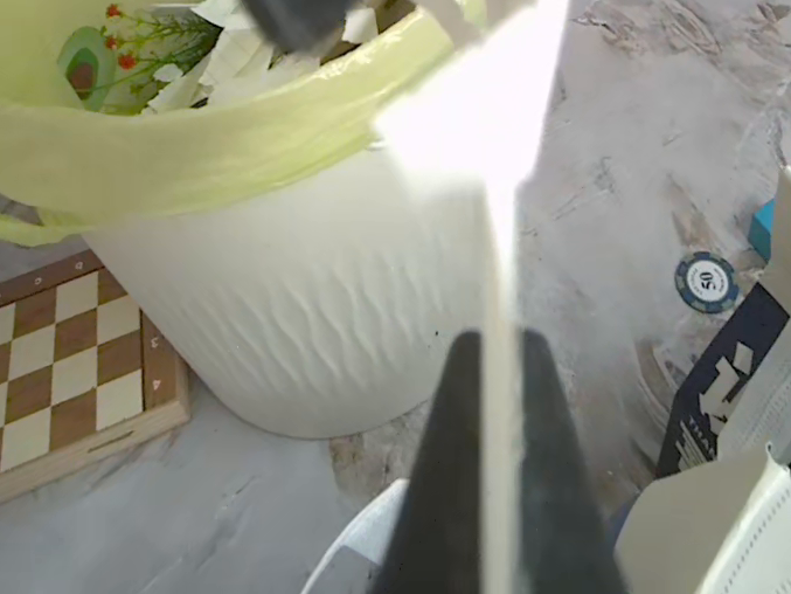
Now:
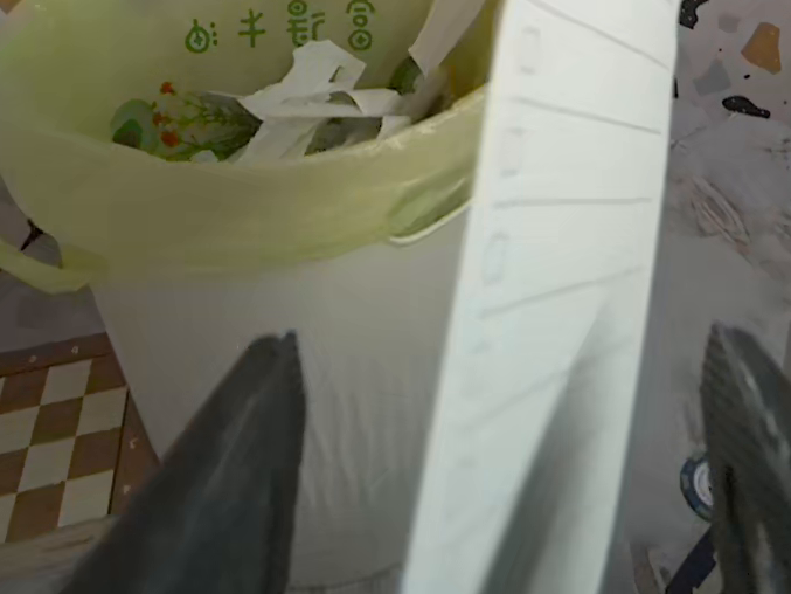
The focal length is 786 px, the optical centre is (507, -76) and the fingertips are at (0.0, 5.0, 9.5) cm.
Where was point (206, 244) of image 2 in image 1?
[184, 187]
